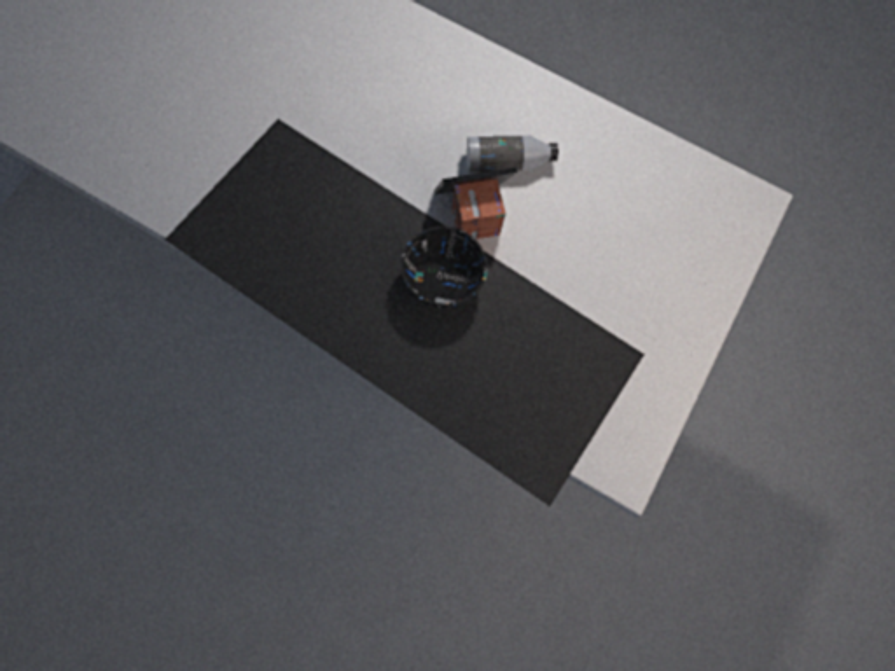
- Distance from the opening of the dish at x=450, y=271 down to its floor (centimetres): 4.7
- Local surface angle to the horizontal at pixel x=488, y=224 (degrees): 89
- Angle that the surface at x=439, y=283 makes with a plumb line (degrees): 90
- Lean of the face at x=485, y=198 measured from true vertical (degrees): 90
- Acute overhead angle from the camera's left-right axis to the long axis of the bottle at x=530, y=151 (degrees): 4
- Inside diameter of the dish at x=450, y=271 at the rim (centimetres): 11.8
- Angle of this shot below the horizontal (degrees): 71
